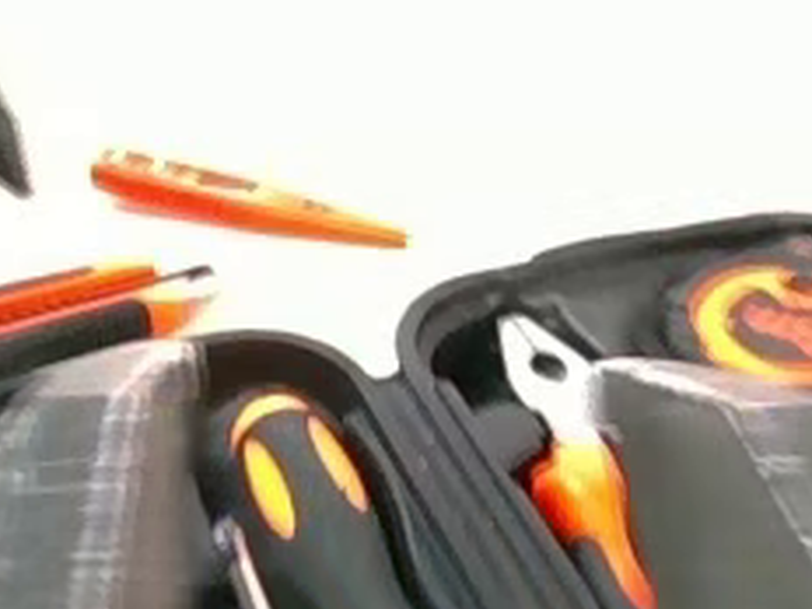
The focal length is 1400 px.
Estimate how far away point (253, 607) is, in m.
0.280
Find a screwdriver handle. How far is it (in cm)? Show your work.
Pixel: (288, 474)
Edge pixels: (260, 578), (377, 516)
Span in pixels = sqrt((377 - 260)^2 + (578 - 516)^2) = 132 px
Actual span: about 2.8 cm
Distance = focal length * actual span / span in pixels = 1400 * 2.8 / 132 = 29.7 cm
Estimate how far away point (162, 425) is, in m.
0.085
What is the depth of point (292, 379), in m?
0.334
